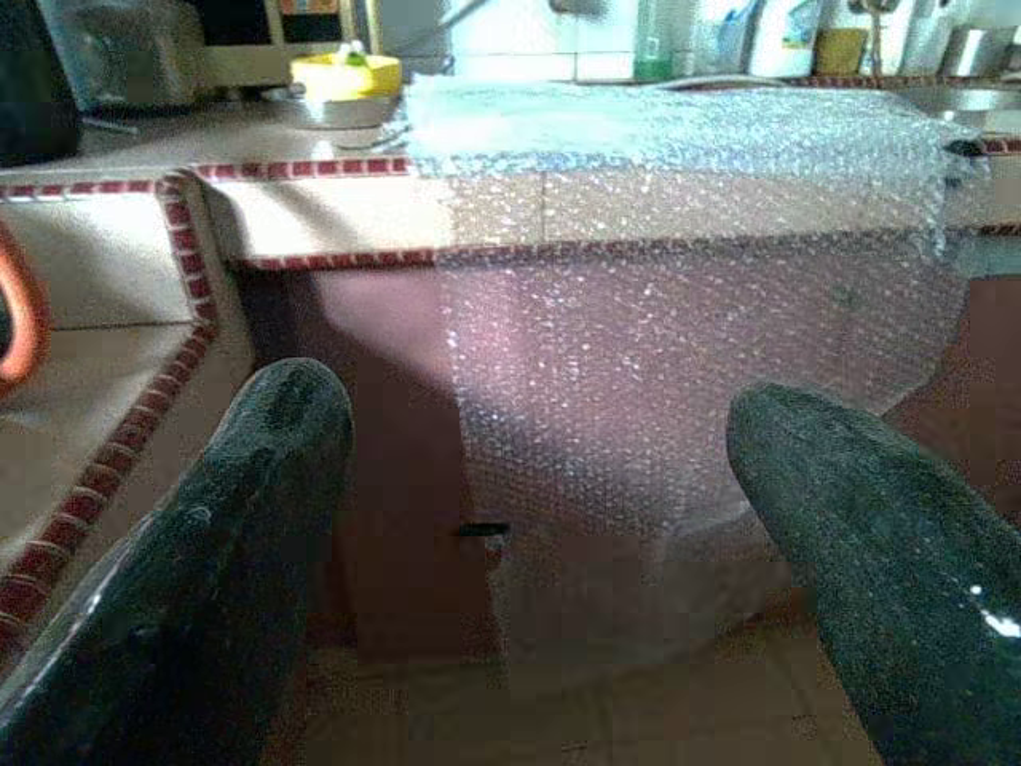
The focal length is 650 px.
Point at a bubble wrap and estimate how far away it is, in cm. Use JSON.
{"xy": [603, 342], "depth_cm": 56.6}
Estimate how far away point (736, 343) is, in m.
0.59
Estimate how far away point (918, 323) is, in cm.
60.5
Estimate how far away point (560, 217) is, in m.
0.52
